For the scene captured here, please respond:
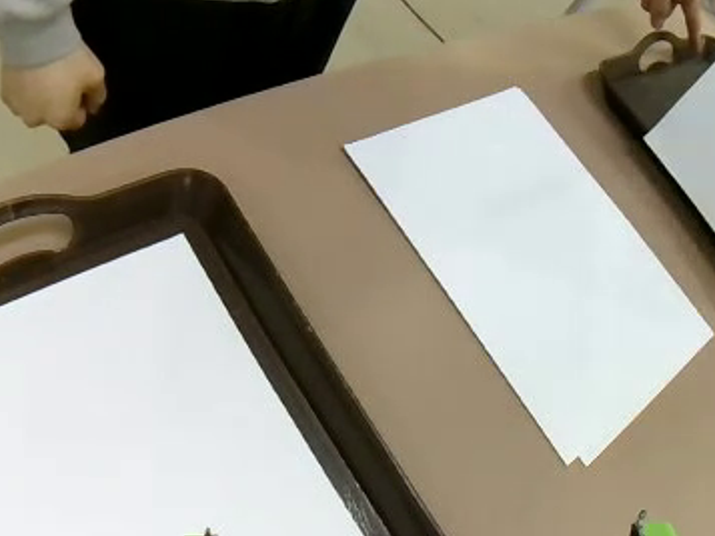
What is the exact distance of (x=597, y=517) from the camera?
47.9 centimetres

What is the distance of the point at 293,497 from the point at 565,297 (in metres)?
0.28

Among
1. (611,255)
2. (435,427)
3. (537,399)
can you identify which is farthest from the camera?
(611,255)

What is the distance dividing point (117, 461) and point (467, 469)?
0.23 metres

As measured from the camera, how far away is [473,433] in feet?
1.57

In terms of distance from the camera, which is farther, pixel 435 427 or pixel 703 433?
pixel 703 433

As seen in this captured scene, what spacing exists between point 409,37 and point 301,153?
1.63 m

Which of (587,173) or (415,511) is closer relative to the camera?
(415,511)

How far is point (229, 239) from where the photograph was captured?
474mm

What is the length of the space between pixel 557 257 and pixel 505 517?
227 mm

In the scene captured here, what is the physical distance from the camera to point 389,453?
0.45 metres

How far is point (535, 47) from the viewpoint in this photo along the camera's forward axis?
0.72 metres

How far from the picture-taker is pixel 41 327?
16.16 inches

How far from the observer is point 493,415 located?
49.2 centimetres

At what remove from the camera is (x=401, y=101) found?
607 millimetres

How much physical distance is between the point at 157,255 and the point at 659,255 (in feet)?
1.46

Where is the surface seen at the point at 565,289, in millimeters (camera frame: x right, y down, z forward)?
(169, 16, 570)

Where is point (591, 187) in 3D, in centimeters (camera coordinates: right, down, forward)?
(21.4, -7.7, 63.8)

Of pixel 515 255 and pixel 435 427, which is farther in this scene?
pixel 515 255

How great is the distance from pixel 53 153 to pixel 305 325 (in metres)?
1.25

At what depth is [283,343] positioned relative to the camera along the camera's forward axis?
1.494 feet

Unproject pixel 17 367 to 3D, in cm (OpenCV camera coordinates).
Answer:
(-20.3, 5.6, 39.4)

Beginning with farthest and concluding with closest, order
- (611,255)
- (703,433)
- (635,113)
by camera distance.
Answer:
1. (635,113)
2. (611,255)
3. (703,433)
